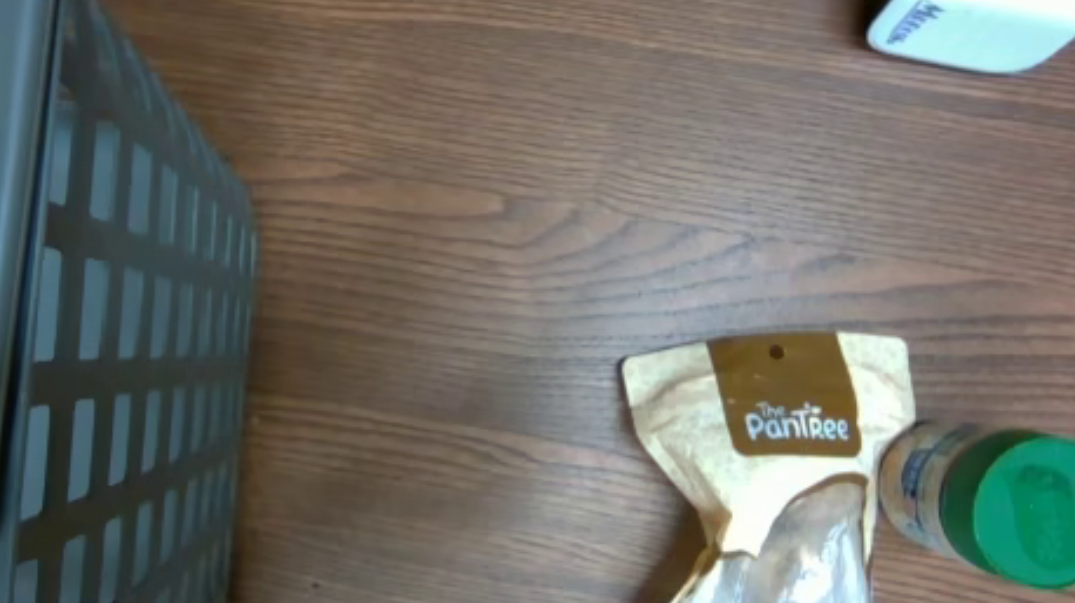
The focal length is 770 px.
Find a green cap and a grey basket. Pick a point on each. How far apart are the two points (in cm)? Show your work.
Green cap: pixel (1033, 491), depth ≈ 32.1 cm
Grey basket: pixel (1, 245), depth ≈ 14.1 cm
Gap in the image plane ≈ 33.0 cm
Depth gap = 32.1 - 14.1 = 18.0 cm
Straight-line distance = sqrt(gap in the image plane^2 + depth gap^2) = sqrt(33.0^2 + 18.0^2) = 37.6 cm
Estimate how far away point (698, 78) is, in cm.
40.3
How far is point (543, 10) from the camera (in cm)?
40.2
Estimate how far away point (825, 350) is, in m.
0.39
